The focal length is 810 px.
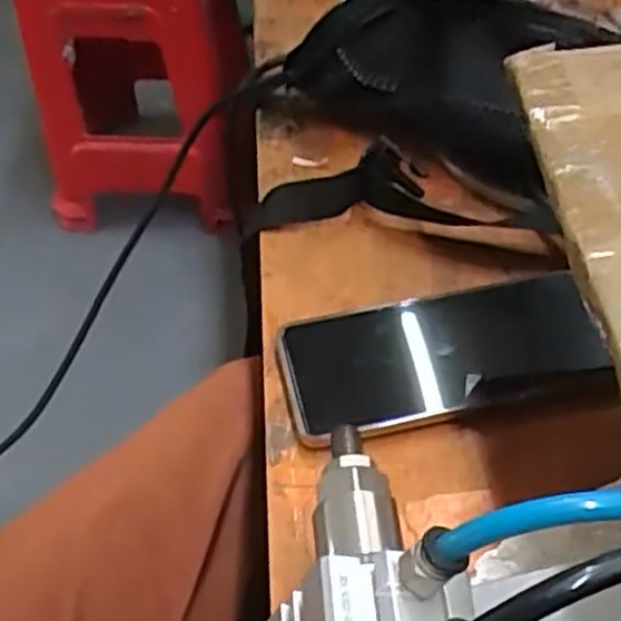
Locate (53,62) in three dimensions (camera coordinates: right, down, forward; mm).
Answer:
(-419, -402, 1499)

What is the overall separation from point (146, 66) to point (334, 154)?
1484mm

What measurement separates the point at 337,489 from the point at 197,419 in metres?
0.235

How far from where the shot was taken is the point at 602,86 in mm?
322

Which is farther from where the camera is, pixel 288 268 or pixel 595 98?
pixel 288 268

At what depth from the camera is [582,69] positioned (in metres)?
0.334

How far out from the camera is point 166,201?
1680mm

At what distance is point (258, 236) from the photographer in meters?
0.494

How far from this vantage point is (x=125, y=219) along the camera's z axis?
1725mm

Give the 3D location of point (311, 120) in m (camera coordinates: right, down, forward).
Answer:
(0.003, -0.124, 0.568)

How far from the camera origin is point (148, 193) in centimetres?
167.2

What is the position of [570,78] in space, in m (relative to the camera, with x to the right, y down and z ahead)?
(0.105, -0.092, 0.330)

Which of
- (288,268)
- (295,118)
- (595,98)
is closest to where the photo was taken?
(595,98)

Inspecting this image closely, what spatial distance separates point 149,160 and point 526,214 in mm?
1263

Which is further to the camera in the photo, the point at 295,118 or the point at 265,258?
the point at 295,118

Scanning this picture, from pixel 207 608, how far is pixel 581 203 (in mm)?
310

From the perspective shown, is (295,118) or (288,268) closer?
(288,268)

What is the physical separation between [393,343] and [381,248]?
0.082 meters

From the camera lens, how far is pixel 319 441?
368 millimetres

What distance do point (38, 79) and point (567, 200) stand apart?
141.1 cm

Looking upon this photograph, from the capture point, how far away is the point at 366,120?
53.4 cm

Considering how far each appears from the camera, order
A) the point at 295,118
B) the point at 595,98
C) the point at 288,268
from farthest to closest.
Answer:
the point at 295,118 → the point at 288,268 → the point at 595,98

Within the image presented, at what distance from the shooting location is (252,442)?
0.484m
